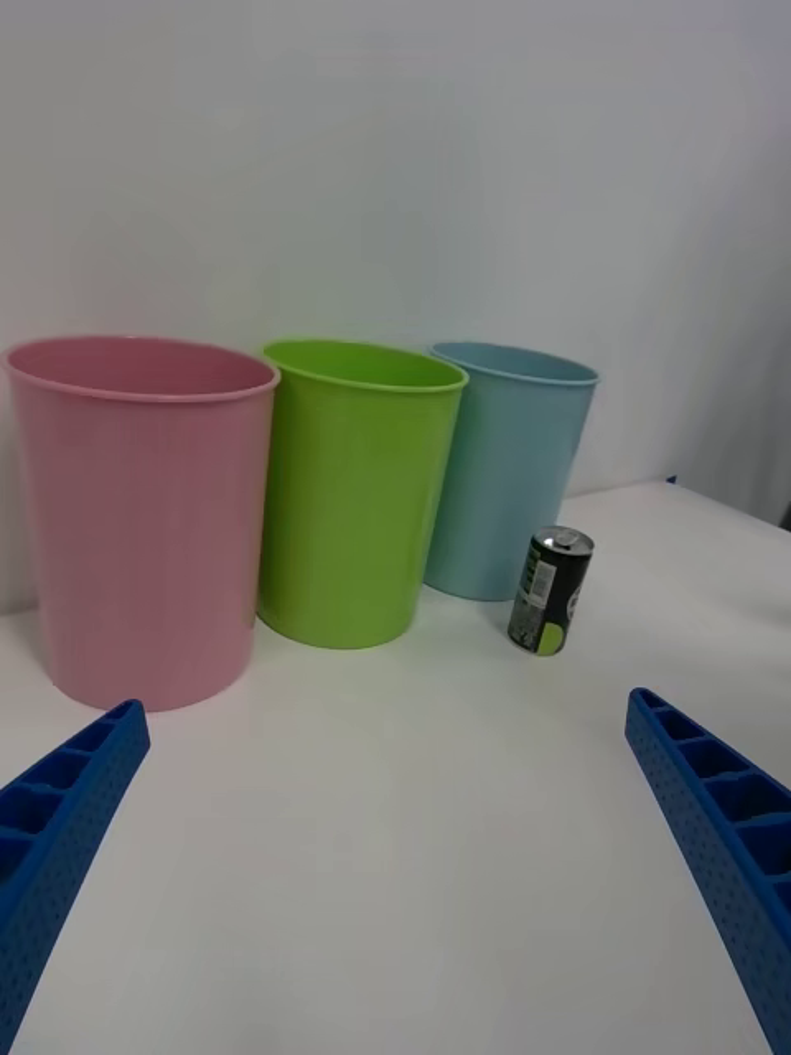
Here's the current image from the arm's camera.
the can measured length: 108 mm
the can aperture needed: 48 mm
